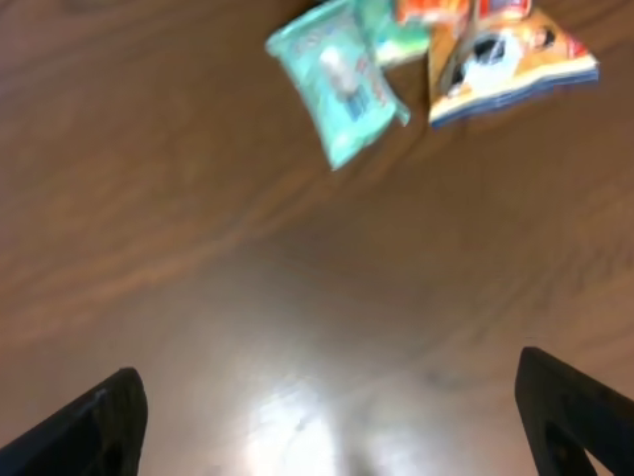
depth diff pixel <299, 454> - pixel <554, 368> = 327 millimeters.
pixel <385, 319> z-depth = 402 millimeters.
pixel <470, 380>–pixel <352, 347> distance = 119 millimeters.
range to pixel <429, 158> = 393 millimeters.
measured depth of pixel <352, 347> = 403 millimeters.
estimated depth of pixel <64, 298> = 394 millimeters.
